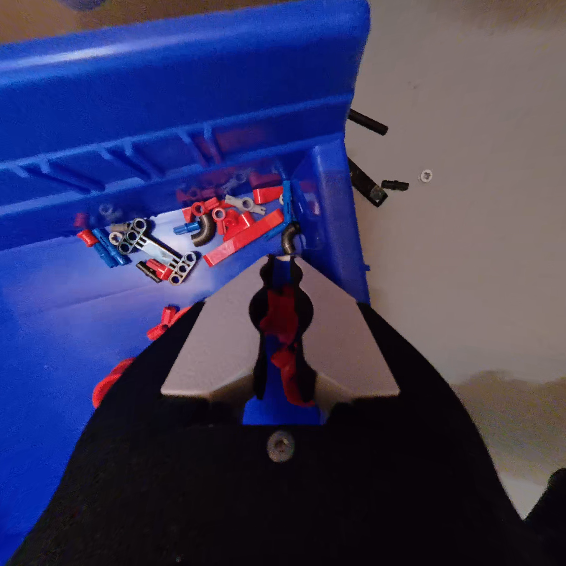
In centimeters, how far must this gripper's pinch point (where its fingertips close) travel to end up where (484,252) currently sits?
14.3

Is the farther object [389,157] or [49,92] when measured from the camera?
[389,157]

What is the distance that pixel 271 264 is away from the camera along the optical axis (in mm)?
131

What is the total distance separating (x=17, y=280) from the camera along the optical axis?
141 millimetres

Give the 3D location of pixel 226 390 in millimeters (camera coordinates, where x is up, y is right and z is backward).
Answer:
(-30, -15, -65)

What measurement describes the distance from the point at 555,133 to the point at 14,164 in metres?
0.27

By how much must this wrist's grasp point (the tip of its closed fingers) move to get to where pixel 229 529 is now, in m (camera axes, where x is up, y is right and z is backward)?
(-0.056, -0.009, 0.113)

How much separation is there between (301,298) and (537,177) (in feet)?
0.61

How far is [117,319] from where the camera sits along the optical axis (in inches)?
5.99

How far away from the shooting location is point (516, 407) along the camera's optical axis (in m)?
0.20

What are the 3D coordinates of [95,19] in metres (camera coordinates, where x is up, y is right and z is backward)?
(0.138, -0.098, -0.125)

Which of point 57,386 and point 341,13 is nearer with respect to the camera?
point 341,13

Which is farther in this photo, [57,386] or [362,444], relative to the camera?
[57,386]

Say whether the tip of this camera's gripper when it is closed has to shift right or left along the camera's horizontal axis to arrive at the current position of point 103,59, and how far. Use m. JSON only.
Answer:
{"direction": "left", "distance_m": 0.033}

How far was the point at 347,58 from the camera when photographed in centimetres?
5.6

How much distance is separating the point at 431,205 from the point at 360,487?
167 millimetres

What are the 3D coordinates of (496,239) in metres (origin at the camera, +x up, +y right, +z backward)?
(0.030, 0.149, -0.166)

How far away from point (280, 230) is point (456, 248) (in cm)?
12.4

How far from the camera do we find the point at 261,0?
12.8cm

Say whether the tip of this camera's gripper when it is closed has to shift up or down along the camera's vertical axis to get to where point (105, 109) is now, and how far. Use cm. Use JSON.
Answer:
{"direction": "up", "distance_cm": 2.4}

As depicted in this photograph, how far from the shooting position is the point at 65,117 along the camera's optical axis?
0.05m

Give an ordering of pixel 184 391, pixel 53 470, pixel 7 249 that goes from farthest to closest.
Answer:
1. pixel 53 470
2. pixel 7 249
3. pixel 184 391

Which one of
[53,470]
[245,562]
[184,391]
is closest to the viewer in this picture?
[245,562]

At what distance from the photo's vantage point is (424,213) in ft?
0.52

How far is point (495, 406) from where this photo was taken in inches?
7.76

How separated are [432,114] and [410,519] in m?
0.19

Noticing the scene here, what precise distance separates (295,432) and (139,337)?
0.14 m
